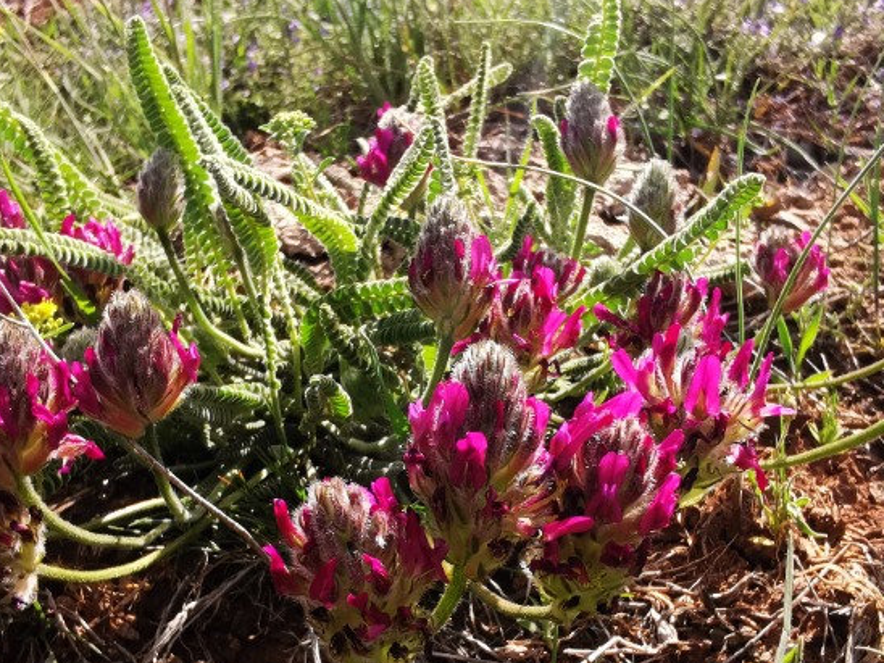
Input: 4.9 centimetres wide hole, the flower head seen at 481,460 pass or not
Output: yes
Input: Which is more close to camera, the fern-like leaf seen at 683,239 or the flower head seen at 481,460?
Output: Pretty sure it's the flower head.
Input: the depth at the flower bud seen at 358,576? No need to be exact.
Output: 29 centimetres, roughly.
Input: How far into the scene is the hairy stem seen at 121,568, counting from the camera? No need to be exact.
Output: It's roughly 34 centimetres from the lens.
